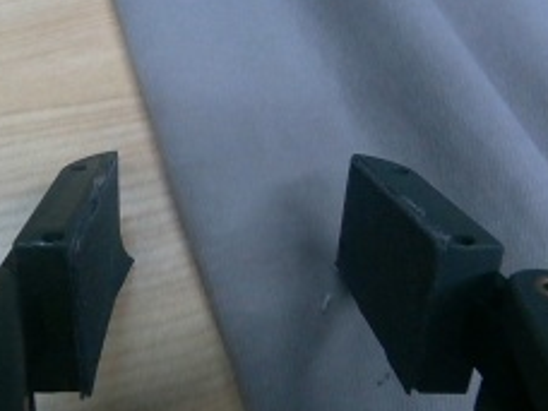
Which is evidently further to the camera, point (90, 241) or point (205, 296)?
point (205, 296)

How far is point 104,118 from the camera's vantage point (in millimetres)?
118

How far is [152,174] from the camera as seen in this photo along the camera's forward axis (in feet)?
0.38

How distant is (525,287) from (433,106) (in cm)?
5.8

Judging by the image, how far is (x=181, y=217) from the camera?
112mm

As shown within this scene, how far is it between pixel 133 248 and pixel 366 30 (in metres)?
0.08

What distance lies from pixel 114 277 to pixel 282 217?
0.129 feet

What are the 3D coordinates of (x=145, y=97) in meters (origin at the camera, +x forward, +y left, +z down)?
(0.122, 0.031, -0.026)

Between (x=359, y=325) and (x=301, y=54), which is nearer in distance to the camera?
(x=359, y=325)

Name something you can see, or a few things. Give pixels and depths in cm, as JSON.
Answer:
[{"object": "grey trousers", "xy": [445, 73], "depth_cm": 12.6}]

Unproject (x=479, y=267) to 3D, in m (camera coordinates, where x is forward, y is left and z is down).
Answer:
(0.074, -0.026, 0.008)

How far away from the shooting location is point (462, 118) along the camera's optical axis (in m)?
0.12

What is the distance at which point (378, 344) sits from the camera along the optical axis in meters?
0.11

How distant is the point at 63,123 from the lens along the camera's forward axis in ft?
0.38

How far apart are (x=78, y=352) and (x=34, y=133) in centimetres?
6.4

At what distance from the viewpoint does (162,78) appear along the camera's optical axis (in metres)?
0.13

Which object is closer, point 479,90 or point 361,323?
point 361,323

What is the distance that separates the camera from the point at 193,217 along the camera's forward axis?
0.11 meters
